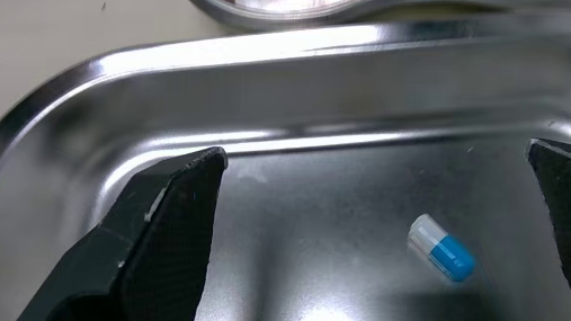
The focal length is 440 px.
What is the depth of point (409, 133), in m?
0.140
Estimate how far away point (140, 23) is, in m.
0.176
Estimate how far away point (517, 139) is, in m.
0.137
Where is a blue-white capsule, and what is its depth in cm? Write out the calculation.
Location: (442, 247)
Opposite edges: (414, 221), (468, 275)
Size in the image = sqrt((468 - 414)^2 + (275 - 221)^2) = 76 px
Real size ≈ 2.0 cm
Distance = focal length * real size / size in the image = 440 * 2.0 / 76 = 11.6 cm
